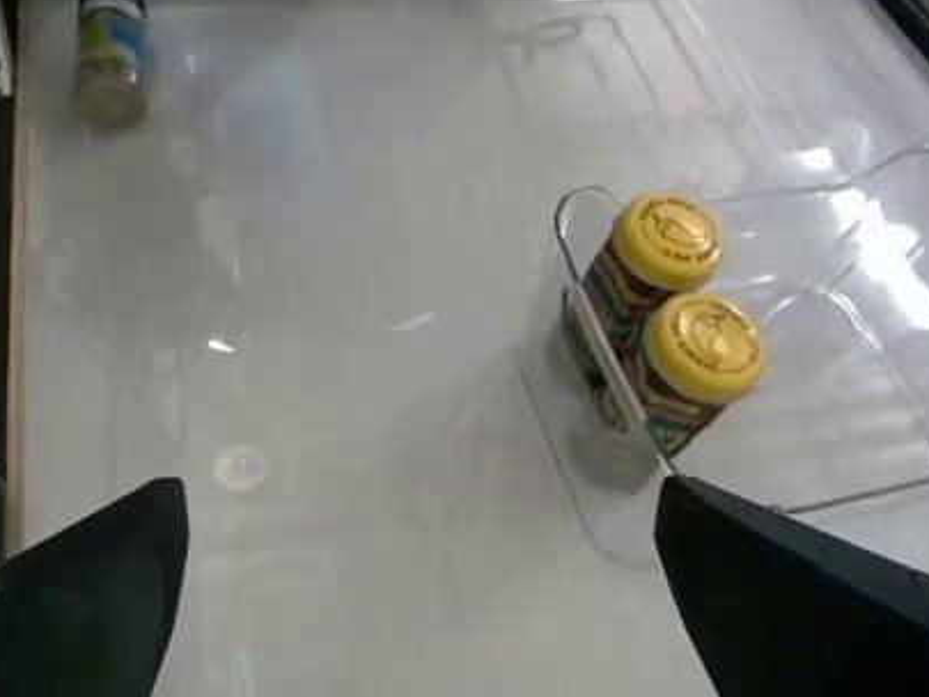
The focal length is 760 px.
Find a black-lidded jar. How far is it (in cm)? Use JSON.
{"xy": [111, 49], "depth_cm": 47.1}
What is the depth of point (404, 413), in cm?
40.9
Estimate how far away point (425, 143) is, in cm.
51.6
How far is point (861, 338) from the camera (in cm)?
46.8
